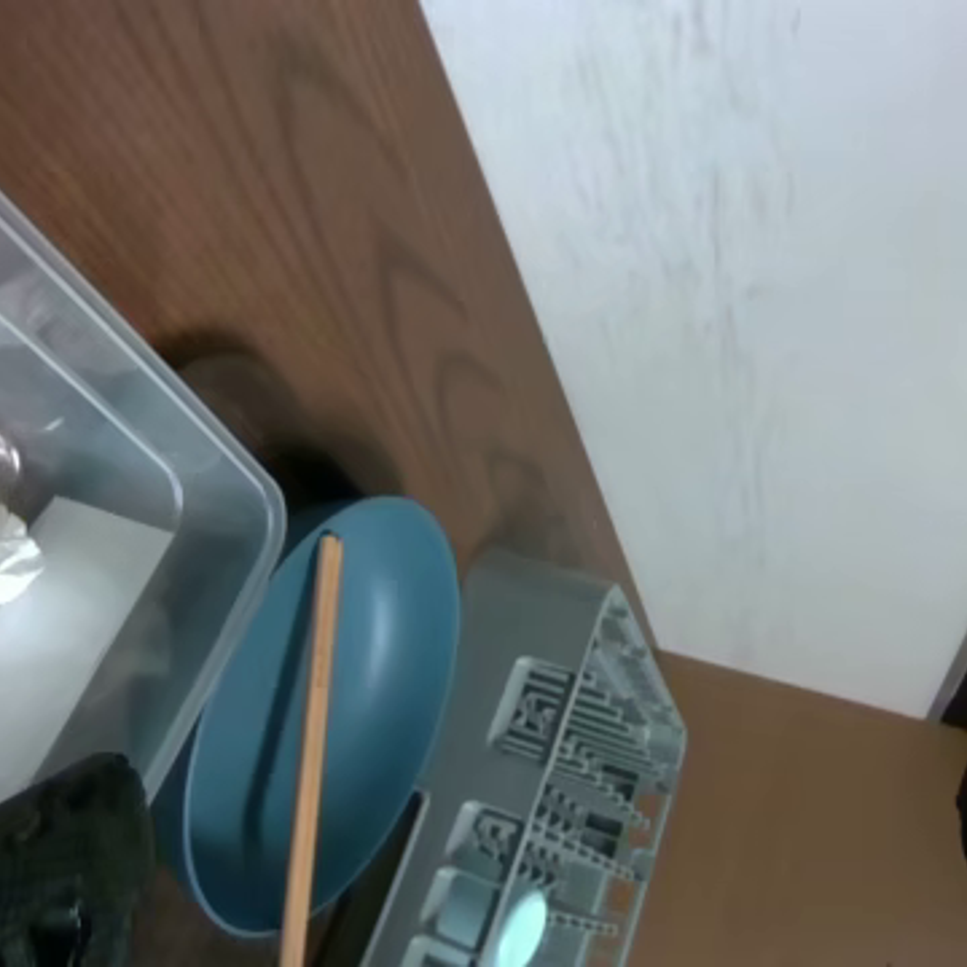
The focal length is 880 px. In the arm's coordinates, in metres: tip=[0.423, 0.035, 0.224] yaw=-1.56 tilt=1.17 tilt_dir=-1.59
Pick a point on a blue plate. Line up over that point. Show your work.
Blue plate: pixel (224, 807)
Going straight down, the gripper lands: left of the image
Error right in the image ~ 0.144 m
Error up in the image ~ -0.251 m
Image right, in the arm's axes = (cos(yaw), sin(yaw)) = (cos(-1.56), sin(-1.56)) = (0.011, -1.000)
Image up, in the arm's axes = (-sin(yaw), cos(yaw)) = (1.000, 0.011)
Move = error right * image right + error up * image up = 0.144 * (0.011, -1.000) + (-0.251) * (1.000, 0.011) = (-0.249, -0.147) m
New position = tip + move = (0.423, 0.035) + (-0.249, -0.147) = (0.174, -0.112) m
Distance to move = sqrt((-0.249)**2 + (-0.147)**2) = 0.289 m
Already lined up (within 0.02 m)? 0.289 >= 0.02, so no
